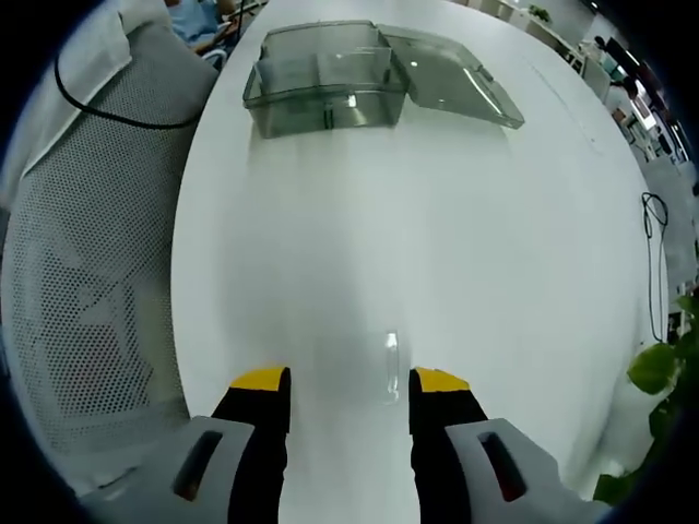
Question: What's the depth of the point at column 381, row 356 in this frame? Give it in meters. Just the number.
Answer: 0.130

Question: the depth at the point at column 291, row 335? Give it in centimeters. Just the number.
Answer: 13.2

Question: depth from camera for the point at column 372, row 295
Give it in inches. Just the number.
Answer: 5.4

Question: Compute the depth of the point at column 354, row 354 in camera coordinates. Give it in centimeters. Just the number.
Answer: 13.0

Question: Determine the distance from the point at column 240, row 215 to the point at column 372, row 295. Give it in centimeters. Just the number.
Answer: 10.5

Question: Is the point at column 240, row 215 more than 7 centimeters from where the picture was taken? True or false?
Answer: True.

